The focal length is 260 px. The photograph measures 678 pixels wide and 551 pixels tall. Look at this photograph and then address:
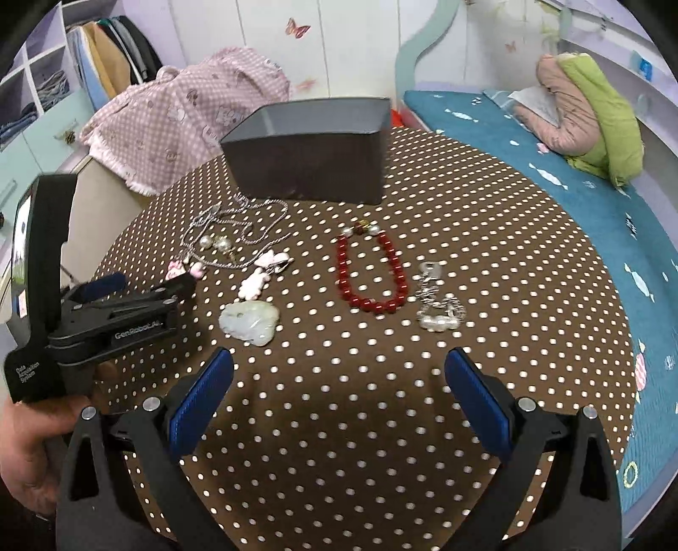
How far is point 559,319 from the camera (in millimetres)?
135

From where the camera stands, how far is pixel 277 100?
0.938m

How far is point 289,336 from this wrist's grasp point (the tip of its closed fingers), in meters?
0.043

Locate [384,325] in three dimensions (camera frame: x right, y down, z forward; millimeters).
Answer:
(28, 30, 155)

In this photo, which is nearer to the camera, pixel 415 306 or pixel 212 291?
pixel 415 306

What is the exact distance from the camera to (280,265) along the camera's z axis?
187 millimetres

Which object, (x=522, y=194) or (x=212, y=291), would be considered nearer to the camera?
(x=212, y=291)

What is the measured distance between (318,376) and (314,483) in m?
0.063

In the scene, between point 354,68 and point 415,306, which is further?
point 354,68

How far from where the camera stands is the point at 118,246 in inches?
9.63

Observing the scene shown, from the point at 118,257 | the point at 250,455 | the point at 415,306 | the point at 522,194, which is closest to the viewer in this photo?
the point at 250,455

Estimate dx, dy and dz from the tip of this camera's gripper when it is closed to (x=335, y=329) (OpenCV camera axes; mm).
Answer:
(-3, -4, 29)

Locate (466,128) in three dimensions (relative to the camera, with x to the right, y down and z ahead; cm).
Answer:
(53.3, -61.8, 87.2)

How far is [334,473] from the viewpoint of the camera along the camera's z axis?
0.107m

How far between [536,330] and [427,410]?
3.62 inches

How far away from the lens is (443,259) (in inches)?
7.01

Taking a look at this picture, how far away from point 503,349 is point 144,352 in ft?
0.841

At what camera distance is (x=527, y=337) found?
0.134 m

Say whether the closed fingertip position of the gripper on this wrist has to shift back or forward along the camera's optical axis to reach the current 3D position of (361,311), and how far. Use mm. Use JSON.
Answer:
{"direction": "forward", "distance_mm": 34}

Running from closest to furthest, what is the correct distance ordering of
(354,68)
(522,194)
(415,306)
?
1. (415,306)
2. (522,194)
3. (354,68)

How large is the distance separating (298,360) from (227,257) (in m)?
0.110

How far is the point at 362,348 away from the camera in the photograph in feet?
0.487

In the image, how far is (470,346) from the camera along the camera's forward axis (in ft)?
0.455

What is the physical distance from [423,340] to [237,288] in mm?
133

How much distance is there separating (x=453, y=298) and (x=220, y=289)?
0.549 ft

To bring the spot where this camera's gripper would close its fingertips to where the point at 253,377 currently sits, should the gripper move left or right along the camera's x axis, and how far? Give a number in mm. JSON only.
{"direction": "left", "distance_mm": 53}

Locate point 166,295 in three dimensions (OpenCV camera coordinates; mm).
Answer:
(-111, 12, 142)
